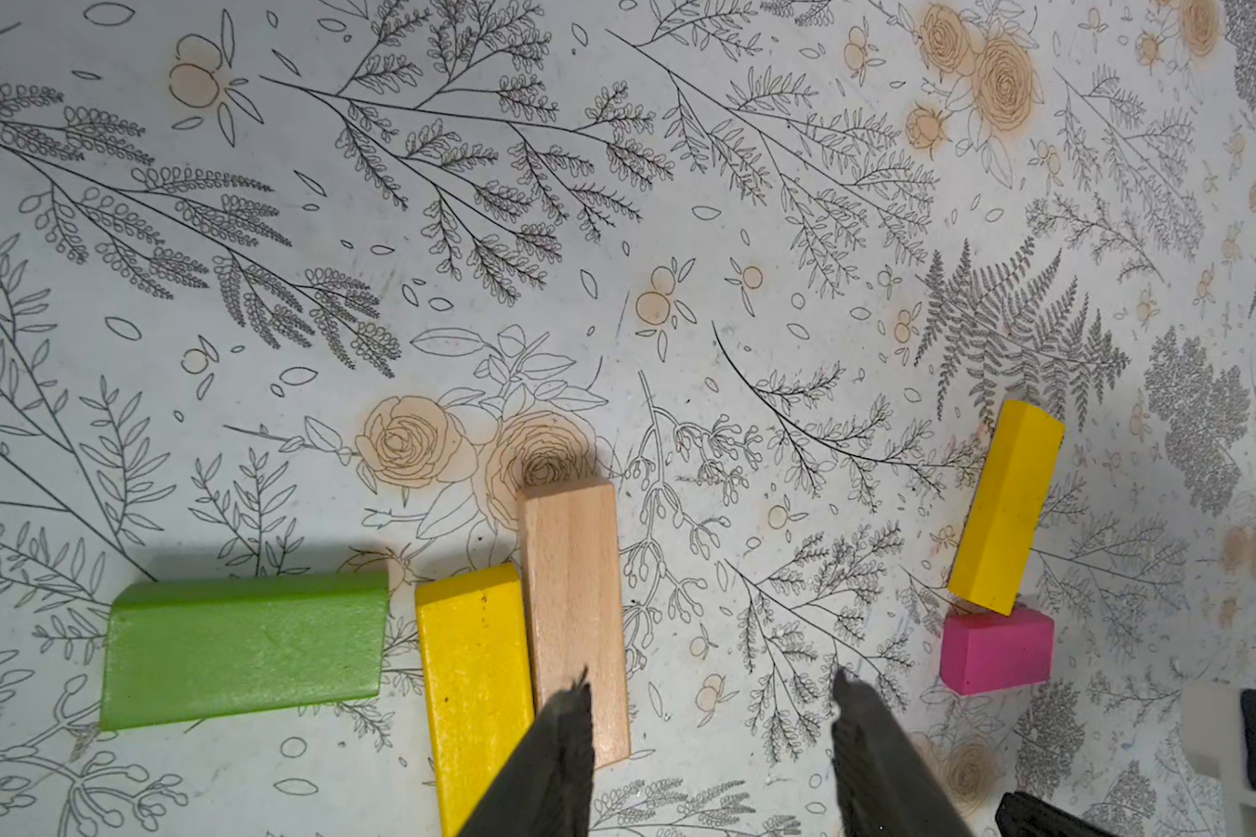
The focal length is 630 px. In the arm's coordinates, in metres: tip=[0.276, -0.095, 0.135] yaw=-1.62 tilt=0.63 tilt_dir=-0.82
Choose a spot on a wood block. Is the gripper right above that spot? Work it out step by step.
Wood block: at (565, 514)
Where the gripper would land: (537, 519)
Offset right in the image ≈ 0.009 m
Offset up in the image ≈ 0.000 m
Image right, in the arm's axes = (cos(yaw), sin(yaw)) = (cos(-1.62), sin(-1.62)) = (-0.049, -0.999)
Image up, in the arm's axes = (-sin(yaw), cos(yaw)) = (0.999, -0.049)
Move = offset right × image right + offset up × image up = 0.009 × (-0.049, -0.999) + 0.000 × (0.999, -0.049) = (0.000, -0.009) m
New position = tip + move = (0.276, -0.095) + (0.000, -0.009) = (0.276, -0.104) m
Distance to move = √(0.000² + (-0.009)²) = 0.009 m
Lined up (within 0.02 m)? 0.009 < 0.02, so yes
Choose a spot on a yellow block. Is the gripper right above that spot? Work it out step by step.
Yellow block: at (1029, 433)
Where the gripper would land: (537, 519)
Offset right in the image ≈ 0.227 m
Offset up in the image ≈ 0.009 m
Image right, in the arm's axes = (cos(yaw), sin(yaw)) = (cos(-1.62), sin(-1.62)) = (-0.049, -0.999)
Image up, in the arm's axes = (-sin(yaw), cos(yaw)) = (0.999, -0.049)
Move = offset right × image right + offset up × image up = 0.227 × (-0.049, -0.999) + 0.009 × (0.999, -0.049) = (-0.002, -0.227) m
New position = tip + move = (0.276, -0.095) + (-0.002, -0.227) = (0.274, -0.322) m
Distance to move = √((-0.002)² + (-0.227)²) = 0.227 m
Lined up (within 0.02 m)? 0.227 ≥ 0.02, so no
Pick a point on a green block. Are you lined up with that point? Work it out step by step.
Green block: at (218, 646)
Where the gripper would land: (537, 519)
Offset right in the image ≈ -0.081 m
Offset up in the image ≈ -0.021 m
Image right, in the arm's axes = (cos(yaw), sin(yaw)) = (cos(-1.62), sin(-1.62)) = (-0.049, -0.999)
Image up, in the arm's axes = (-sin(yaw), cos(yaw)) = (0.999, -0.049)
Move = offset right × image right + offset up × image up = -0.081 × (-0.049, -0.999) + (-0.021) × (0.999, -0.049) = (-0.017, 0.082) m
New position = tip + move = (0.276, -0.095) + (-0.017, 0.082) = (0.259, -0.013) m
Distance to move = √((-0.017)² + 0.082²) = 0.084 m
Lined up (within 0.02 m)? 0.084 ≥ 0.02, so no
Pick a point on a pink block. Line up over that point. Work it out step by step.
Pink block: at (992, 649)
Where the gripper would land: (537, 519)
Offset right in the image ≈ 0.208 m
Offset up in the image ≈ -0.084 m
Image right, in the arm's axes = (cos(yaw), sin(yaw)) = (cos(-1.62), sin(-1.62)) = (-0.049, -0.999)
Image up, in the arm's axes = (-sin(yaw), cos(yaw)) = (0.999, -0.049)
Move = offset right × image right + offset up × image up = 0.208 × (-0.049, -0.999) + (-0.084) × (0.999, -0.049) = (-0.094, -0.204) m
New position = tip + move = (0.276, -0.095) + (-0.094, -0.204) = (0.182, -0.299) m
Distance to move = √((-0.094)² + (-0.204)²) = 0.225 m
Already lined up (within 0.02 m)? 0.225 ≥ 0.02, so no
